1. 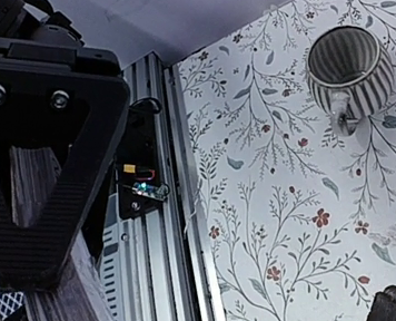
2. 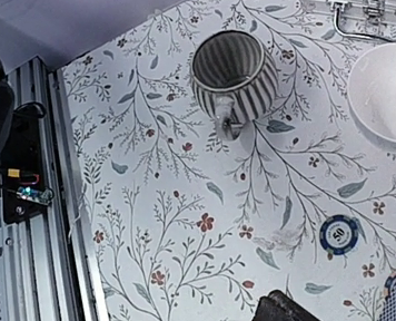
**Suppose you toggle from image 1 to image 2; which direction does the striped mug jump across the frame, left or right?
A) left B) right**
A

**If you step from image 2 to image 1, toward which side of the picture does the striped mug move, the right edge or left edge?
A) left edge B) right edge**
B

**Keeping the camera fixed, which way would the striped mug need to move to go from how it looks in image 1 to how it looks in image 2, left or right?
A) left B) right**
A

